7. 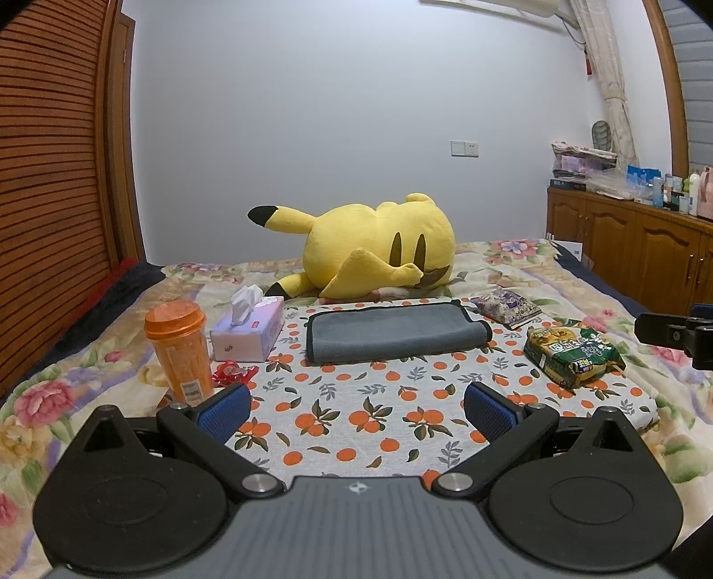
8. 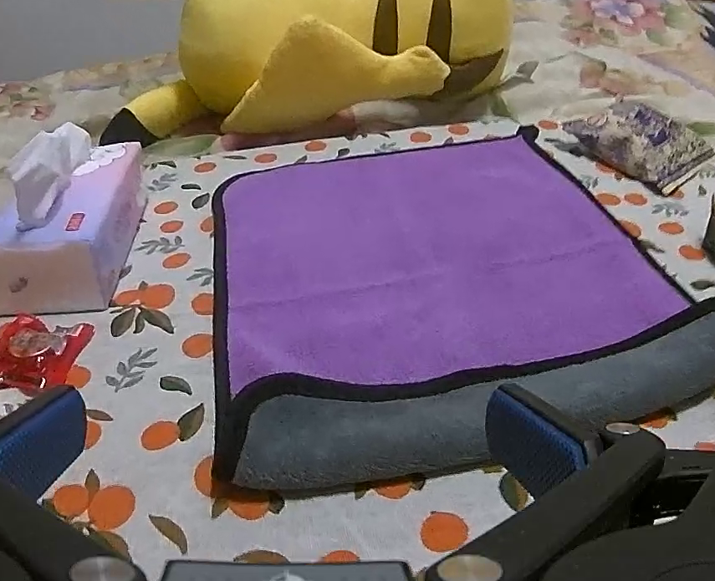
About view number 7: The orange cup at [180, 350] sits 0.36 m from the camera.
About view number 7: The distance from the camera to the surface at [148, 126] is 1.50 m.
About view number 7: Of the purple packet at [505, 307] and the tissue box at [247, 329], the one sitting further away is the purple packet.
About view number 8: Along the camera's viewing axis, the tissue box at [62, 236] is 0.36 m out.
